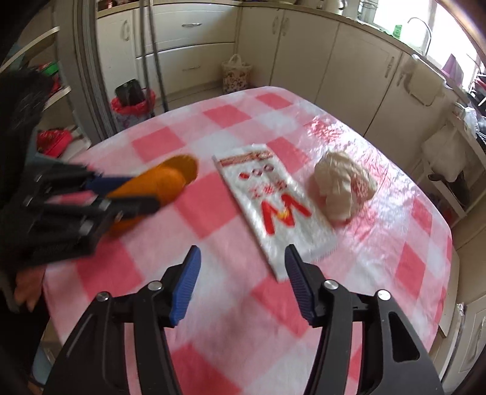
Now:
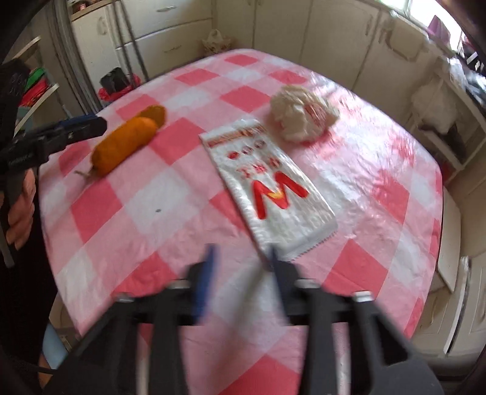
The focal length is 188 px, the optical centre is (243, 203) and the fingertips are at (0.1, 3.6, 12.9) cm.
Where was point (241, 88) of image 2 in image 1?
[277, 140]
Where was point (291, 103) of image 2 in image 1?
[339, 178]
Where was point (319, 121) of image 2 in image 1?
[361, 199]
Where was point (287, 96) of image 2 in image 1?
[335, 169]
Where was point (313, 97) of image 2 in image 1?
[358, 171]
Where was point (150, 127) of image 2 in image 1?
[176, 180]
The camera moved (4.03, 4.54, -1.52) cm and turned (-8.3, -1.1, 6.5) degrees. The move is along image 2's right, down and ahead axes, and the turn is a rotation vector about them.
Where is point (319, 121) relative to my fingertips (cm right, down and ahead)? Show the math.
In image 1: (361, 199)
Lens distortion: too large to triangulate
Estimated depth ~ 17.3 cm
Right of the camera ~ 8.0 cm
Down from the camera ~ -8.7 cm
From the fingertips = (right, down, depth) - fingertips = (8.0, -8.7, 17.3) - (0.1, 3.6, 12.9) = (7.9, -12.3, 4.4) cm
If I closed now, would that point be between the fingertips? no
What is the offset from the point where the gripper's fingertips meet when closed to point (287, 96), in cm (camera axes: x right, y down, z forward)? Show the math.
In image 1: (335, 169)
Lens distortion: significant, but it mostly cancels in the depth
With the camera's turn undone = (335, 169) rotated by (8.3, 1.1, -6.5) degrees = (337, 128)
Disparity in x = 337 - 287 = 50 px
Pixels from centre = 337 - 243 = 94 px
Depth = (focal length * move right - pixels from centre * move ahead) / disparity = (188 * 4.03 - 94 * (-1.52)) / 50 = (757.64 - (-142.88)) / 50 = 900.52 / 50 = 18.0 cm
Right of the camera ~ 4.9 cm
Down from the camera ~ -11.9 cm
From the fingertips = (right, down, depth) - fingertips = (4.9, -11.9, 18.0) - (0.1, 3.6, 12.9) = (4.8, -15.5, 5.1) cm
If I closed now, would that point be between the fingertips? no
